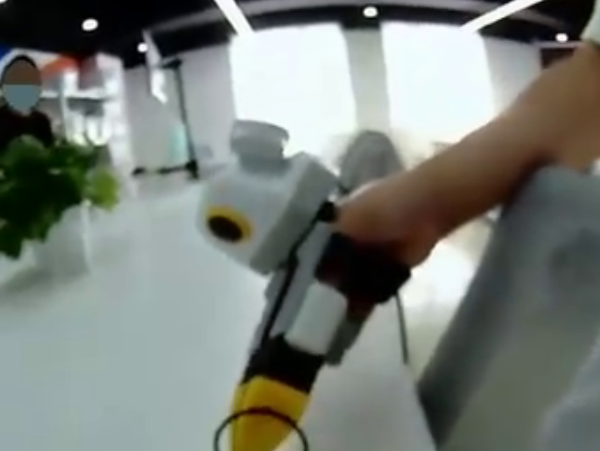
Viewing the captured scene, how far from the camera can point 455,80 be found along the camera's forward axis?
469.4 cm

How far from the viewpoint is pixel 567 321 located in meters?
0.179

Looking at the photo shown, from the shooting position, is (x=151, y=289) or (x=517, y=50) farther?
(x=517, y=50)

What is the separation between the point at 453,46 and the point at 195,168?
4.362 metres

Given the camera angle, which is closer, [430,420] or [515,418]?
[515,418]

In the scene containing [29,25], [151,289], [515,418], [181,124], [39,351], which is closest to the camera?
[515,418]

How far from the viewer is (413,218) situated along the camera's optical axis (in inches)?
9.36

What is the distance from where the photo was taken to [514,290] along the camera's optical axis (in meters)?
0.226

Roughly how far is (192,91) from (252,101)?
882 mm

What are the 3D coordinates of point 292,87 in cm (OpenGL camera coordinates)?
(-7.1, 189.9, -491.0)

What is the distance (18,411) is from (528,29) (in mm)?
6460

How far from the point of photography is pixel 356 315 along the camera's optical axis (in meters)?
0.237

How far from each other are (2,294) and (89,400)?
1.807ft

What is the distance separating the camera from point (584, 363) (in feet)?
0.503

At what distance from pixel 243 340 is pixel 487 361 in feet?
0.773

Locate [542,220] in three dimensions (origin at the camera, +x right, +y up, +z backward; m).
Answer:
(0.162, 0.012, -0.216)

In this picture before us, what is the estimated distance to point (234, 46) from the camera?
4.831m

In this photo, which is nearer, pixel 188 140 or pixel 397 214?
pixel 397 214

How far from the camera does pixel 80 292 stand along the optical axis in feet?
1.806

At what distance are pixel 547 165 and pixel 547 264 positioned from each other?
7.0cm

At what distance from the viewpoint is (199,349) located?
0.354m

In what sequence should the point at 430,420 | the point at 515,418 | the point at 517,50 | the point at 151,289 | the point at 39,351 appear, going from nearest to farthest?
1. the point at 515,418
2. the point at 430,420
3. the point at 39,351
4. the point at 151,289
5. the point at 517,50

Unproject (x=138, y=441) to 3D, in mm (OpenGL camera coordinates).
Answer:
(-120, -156, -227)
